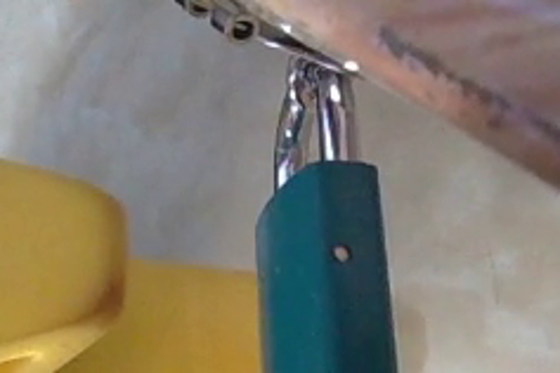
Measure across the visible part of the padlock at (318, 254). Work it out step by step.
True size ≈ 1.4 cm
Endpoints: (257, 256), (385, 252)
Size in the image = √((385 - 257)² + (256 - 252)²) = 128 px
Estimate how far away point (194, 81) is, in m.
0.24
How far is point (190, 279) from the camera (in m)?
0.14
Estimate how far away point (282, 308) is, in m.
0.09
